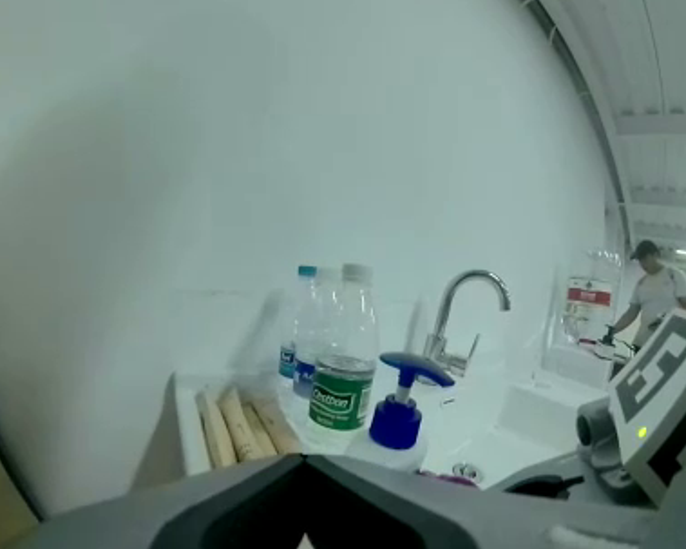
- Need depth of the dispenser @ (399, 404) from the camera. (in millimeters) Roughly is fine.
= 152
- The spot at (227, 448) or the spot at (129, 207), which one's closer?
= spot at (227, 448)
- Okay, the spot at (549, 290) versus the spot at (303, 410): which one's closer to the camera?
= spot at (303, 410)
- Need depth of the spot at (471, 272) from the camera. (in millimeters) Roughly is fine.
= 552
